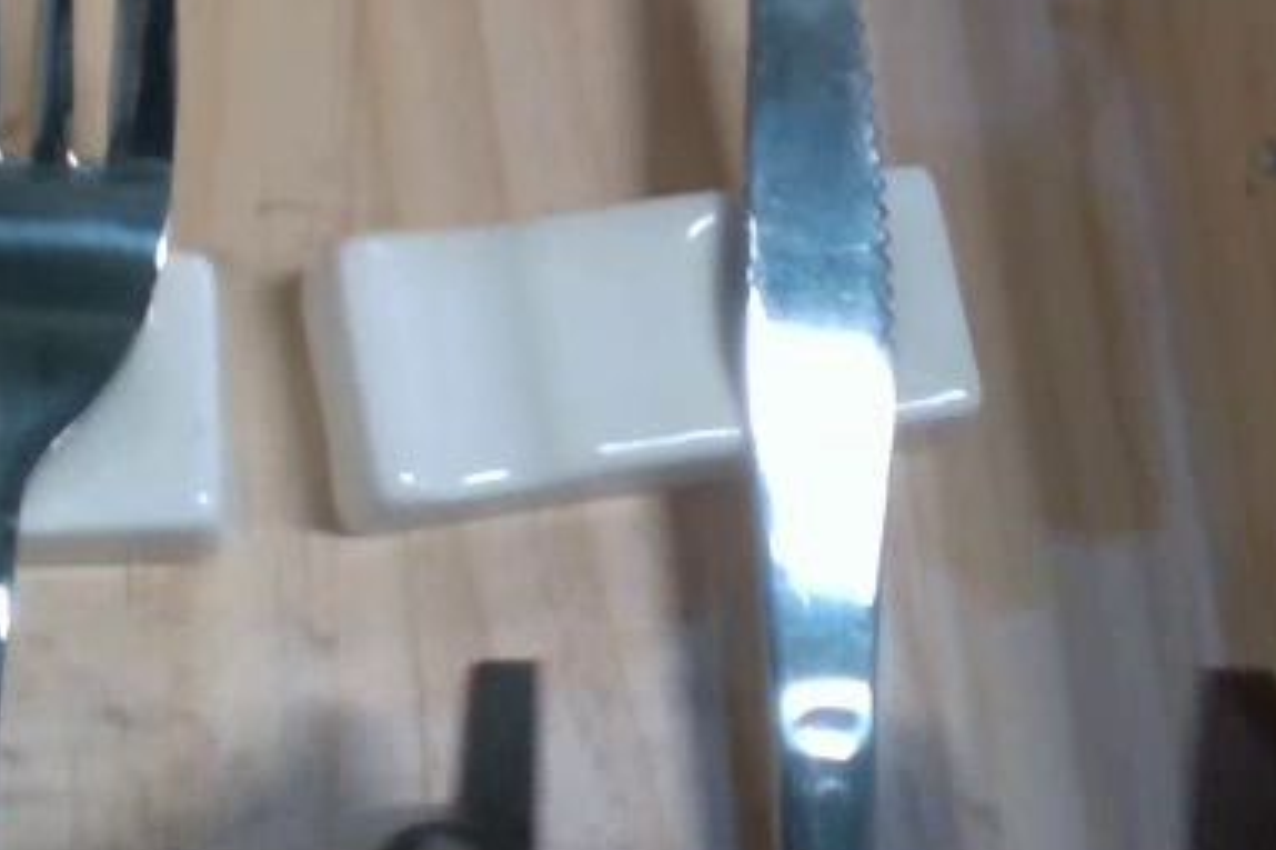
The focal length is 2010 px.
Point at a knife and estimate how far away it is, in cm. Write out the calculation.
Location: (814, 175)
Edges: (749, 406), (896, 399)
Span in pixels = √((896 - 749)² + (406 - 399)²) = 147 px
Actual span ≈ 1.7 cm
Depth = focal length · actual span / span in pixels = 2010 · 1.7 / 147 = 23.2 cm
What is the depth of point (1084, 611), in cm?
24.4
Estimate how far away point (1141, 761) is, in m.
0.241
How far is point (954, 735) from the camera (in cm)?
23.8
